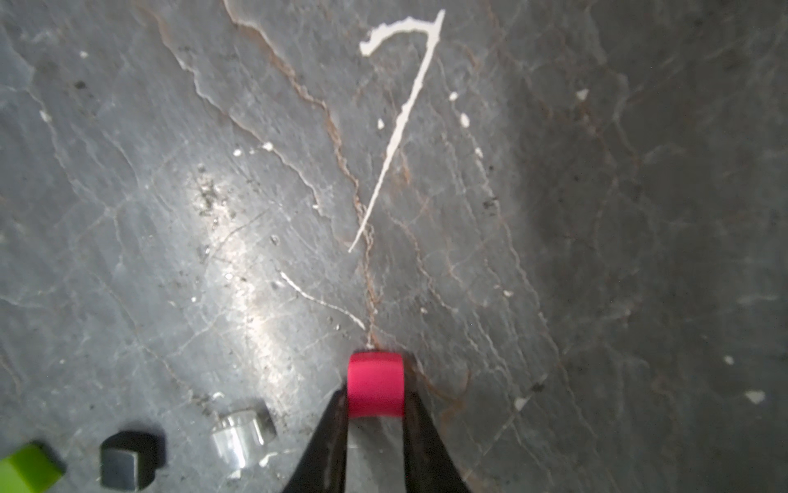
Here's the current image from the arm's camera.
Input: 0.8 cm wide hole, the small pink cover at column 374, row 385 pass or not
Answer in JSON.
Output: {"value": false}
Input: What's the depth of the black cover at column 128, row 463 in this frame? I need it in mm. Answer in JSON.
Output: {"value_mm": 95}
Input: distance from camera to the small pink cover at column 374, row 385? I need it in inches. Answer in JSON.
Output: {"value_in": 3.5}
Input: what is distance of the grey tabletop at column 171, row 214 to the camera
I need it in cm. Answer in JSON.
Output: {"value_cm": 8.9}
